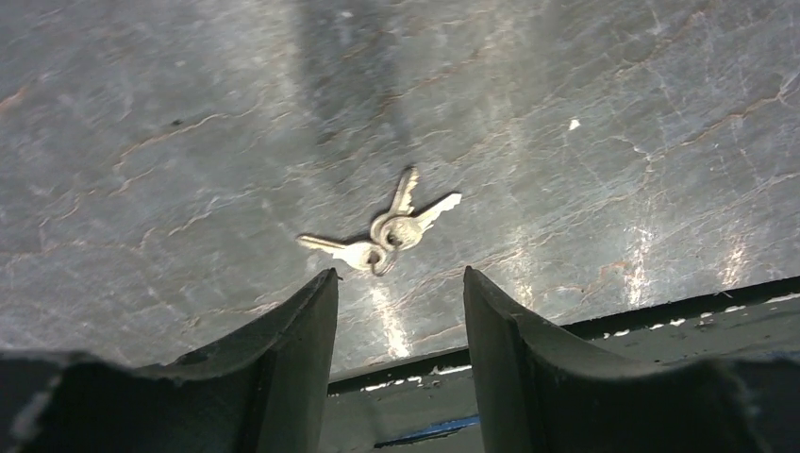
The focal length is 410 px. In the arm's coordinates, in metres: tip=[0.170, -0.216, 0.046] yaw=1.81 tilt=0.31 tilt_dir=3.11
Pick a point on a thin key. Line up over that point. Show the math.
Thin key: pixel (362, 254)
Going straight down, the gripper lands at: (394, 222)
Error right in the picture ≈ -0.015 m
Error up in the picture ≈ -0.017 m
Picture right, in the arm's axes = (cos(yaw), sin(yaw)) = (cos(1.81), sin(1.81)) = (-0.237, 0.972)
Picture up, in the arm's axes = (-sin(yaw), cos(yaw)) = (-0.972, -0.237)
Move = error right * picture right + error up * picture up = -0.015 * (-0.237, 0.972) + (-0.017) * (-0.972, -0.237) = (0.020, -0.011) m
Target = tip + move = (0.170, -0.216) + (0.020, -0.011) = (0.190, -0.227) m
Distance to move = sqrt(0.020^2 + (-0.011)^2) = 0.023 m
Lined up before moving (within 0.02 m)? 0.023 >= 0.02, so no
